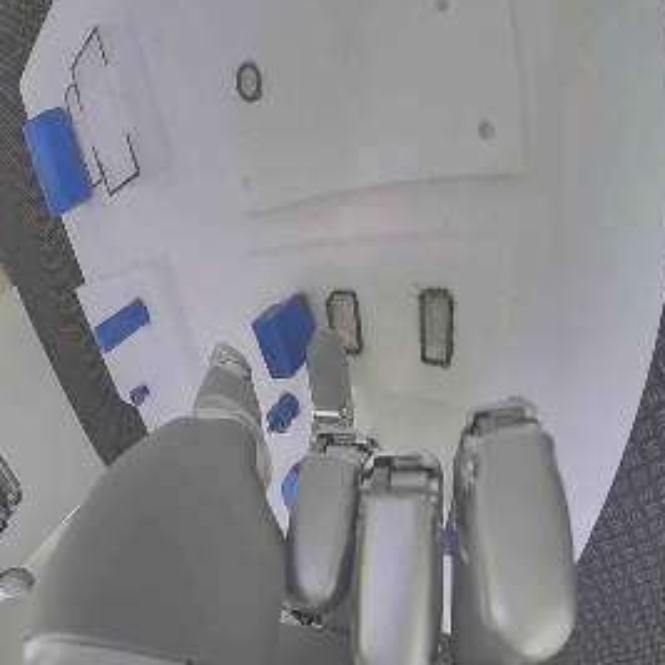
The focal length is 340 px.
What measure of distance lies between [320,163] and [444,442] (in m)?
0.10

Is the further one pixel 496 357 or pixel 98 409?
pixel 98 409

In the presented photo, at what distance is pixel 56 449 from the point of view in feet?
3.65

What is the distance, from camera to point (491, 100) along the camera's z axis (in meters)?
0.09

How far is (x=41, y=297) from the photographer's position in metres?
0.38

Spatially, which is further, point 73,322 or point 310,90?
point 73,322

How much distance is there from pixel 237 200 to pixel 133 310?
104 mm

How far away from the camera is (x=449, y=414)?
13.0cm

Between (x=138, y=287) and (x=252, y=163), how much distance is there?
4.75 inches

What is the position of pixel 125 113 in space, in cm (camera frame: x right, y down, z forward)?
(-9.2, -9.0, 13.4)

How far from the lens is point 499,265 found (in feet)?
0.34

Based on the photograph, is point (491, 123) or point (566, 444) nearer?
point (491, 123)

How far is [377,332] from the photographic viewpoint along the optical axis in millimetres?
132

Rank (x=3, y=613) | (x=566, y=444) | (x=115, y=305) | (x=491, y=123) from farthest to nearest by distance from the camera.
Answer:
(x=3, y=613) > (x=115, y=305) > (x=566, y=444) > (x=491, y=123)

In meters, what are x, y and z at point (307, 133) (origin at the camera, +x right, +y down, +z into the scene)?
(-0.007, -0.056, 0.114)

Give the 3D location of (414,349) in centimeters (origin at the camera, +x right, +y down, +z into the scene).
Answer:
(3.1, 0.5, 12.7)

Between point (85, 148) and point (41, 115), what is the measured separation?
40 millimetres

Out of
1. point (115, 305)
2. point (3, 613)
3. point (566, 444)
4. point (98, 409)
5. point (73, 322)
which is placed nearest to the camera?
point (566, 444)

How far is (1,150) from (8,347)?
1.13 meters

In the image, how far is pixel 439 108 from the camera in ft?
0.30

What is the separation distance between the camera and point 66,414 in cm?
115.7

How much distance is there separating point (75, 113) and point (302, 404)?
0.671ft

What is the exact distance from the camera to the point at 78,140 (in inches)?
6.98
